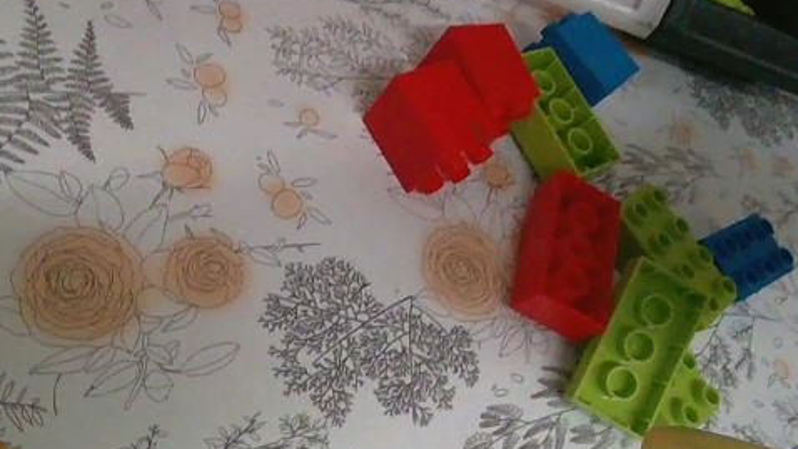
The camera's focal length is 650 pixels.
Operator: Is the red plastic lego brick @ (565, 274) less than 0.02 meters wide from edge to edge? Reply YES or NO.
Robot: NO
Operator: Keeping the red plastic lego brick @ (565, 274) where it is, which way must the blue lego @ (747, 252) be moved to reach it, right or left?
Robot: Left
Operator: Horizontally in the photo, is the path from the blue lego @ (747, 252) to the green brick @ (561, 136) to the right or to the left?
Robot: Left
